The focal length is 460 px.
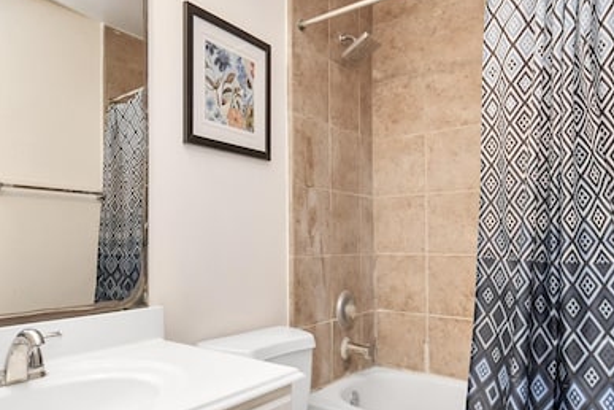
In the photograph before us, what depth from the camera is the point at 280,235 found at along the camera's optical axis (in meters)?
1.85

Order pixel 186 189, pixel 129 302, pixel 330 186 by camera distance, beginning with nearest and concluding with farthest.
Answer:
1. pixel 129 302
2. pixel 186 189
3. pixel 330 186

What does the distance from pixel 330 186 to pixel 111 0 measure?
1185mm

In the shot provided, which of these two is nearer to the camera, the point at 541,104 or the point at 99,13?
the point at 99,13

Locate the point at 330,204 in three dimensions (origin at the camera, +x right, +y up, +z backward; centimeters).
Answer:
(10, 0, -213)

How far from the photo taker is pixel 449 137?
232 cm

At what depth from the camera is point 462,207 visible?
2.26 m

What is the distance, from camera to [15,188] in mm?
1012

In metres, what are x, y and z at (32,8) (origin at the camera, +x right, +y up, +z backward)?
(-0.67, 0.47, -1.09)

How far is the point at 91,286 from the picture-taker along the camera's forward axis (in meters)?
1.15

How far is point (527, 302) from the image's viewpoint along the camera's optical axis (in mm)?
1462

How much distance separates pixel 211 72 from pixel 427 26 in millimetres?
1314

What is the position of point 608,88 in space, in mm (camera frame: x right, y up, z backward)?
(843, 323, -1463)

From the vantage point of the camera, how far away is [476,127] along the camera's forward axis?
2.26 m

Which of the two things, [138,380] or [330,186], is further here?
[330,186]

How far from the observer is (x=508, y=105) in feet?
5.25

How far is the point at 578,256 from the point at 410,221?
1.00 meters

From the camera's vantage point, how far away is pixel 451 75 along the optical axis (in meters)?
2.35

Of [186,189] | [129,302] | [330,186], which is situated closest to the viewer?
[129,302]

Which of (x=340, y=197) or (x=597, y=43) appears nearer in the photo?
(x=597, y=43)

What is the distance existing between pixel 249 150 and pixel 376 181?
38.5 inches

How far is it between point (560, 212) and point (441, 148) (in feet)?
3.00

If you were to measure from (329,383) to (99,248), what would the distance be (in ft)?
4.06
